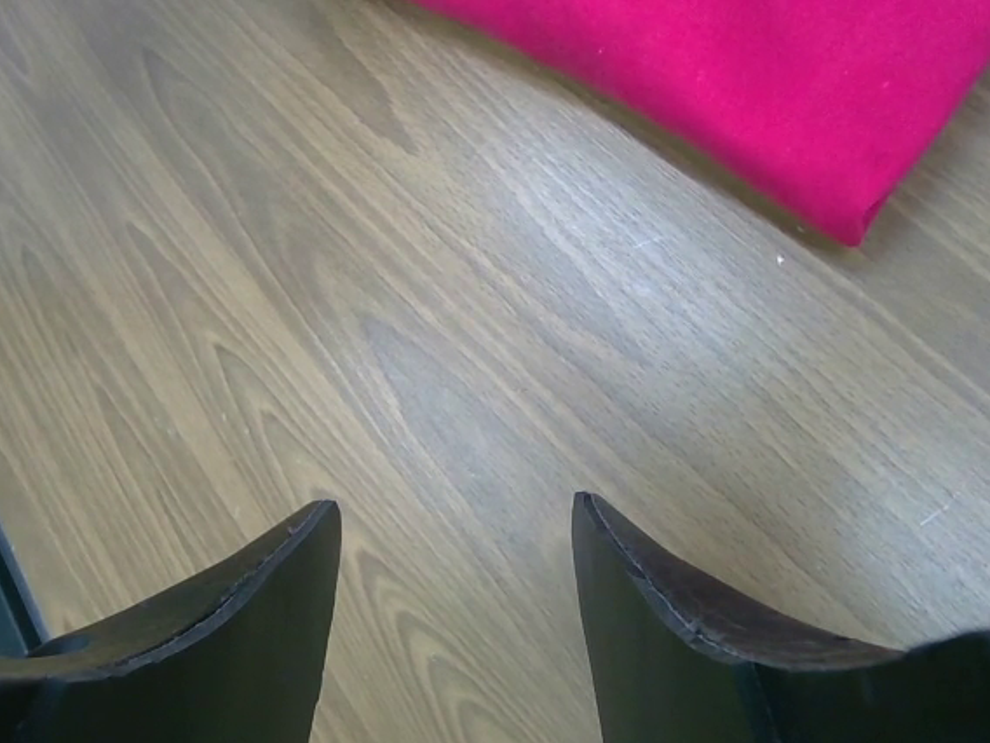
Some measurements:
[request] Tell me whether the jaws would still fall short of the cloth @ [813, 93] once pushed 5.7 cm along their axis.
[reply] yes
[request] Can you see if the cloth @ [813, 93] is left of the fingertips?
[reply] no
